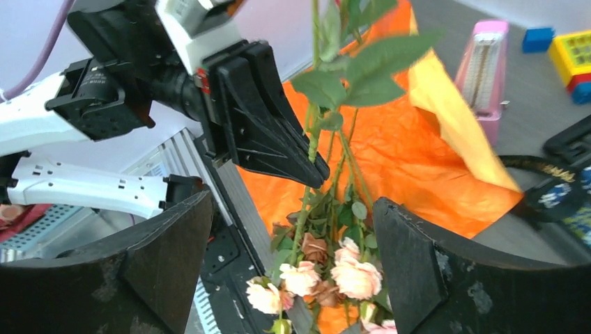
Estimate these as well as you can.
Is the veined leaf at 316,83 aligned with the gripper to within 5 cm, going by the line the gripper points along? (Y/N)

Y.

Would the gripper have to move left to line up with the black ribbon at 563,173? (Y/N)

N.

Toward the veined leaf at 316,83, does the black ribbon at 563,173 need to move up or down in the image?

up

